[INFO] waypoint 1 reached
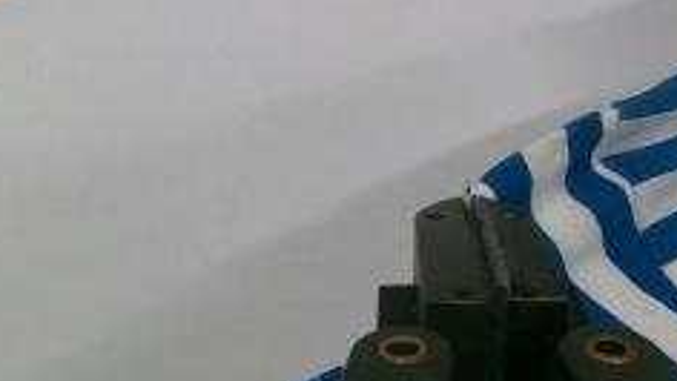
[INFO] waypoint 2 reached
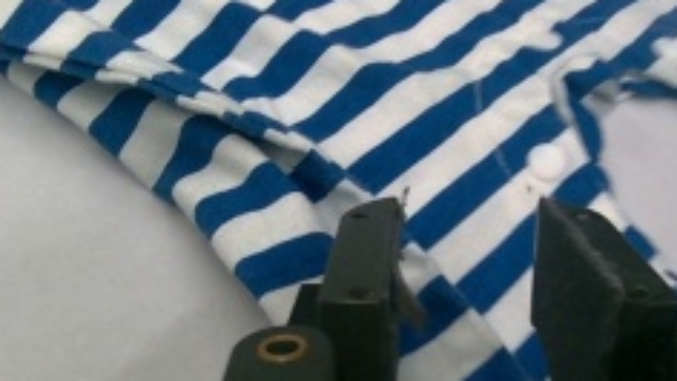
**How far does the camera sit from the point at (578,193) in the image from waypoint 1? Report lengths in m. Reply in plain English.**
I'd say 0.158 m.

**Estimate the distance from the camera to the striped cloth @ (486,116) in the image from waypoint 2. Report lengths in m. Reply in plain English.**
0.154 m from the camera.

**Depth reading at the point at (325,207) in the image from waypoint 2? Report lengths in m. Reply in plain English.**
Somewhere near 0.139 m.

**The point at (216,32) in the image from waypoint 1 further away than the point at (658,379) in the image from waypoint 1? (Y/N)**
Y

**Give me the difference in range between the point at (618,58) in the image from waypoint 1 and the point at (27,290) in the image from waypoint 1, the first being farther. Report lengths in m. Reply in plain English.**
That's about 0.051 m.

